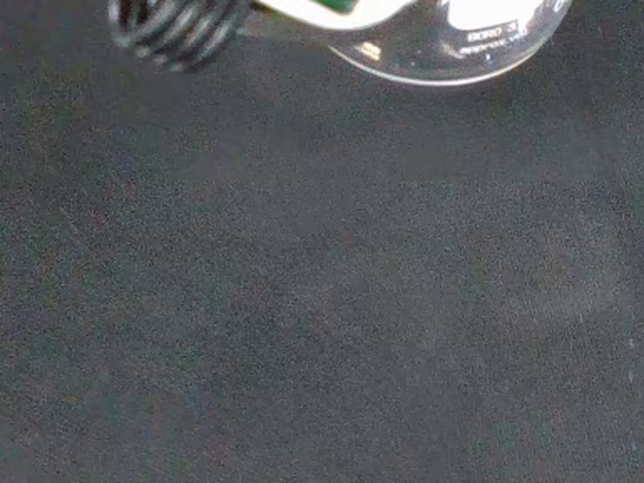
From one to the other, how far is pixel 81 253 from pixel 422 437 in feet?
0.247

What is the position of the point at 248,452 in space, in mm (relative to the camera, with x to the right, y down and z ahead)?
(-13, 37, 182)

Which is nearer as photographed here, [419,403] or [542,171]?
[419,403]

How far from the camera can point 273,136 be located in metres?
0.217

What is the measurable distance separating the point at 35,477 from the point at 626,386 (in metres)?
0.106

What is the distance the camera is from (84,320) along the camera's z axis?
0.196 meters

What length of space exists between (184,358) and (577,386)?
0.073 metres

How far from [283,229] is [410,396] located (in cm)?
4.3

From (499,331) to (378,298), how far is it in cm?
2.4

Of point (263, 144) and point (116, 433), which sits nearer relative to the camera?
point (116, 433)

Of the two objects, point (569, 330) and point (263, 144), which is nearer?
point (569, 330)

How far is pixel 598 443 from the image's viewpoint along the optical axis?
0.593ft

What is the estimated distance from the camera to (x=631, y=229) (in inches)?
8.01

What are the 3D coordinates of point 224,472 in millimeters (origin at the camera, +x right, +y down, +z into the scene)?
(-17, 40, 180)

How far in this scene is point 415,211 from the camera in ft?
0.678

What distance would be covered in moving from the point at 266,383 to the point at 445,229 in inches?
1.89

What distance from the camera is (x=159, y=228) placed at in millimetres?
206

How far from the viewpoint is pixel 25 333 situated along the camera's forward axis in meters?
0.194

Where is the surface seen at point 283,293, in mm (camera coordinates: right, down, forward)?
(-7, 10, 198)

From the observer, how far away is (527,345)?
0.627 ft

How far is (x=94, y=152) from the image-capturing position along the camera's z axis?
0.707ft
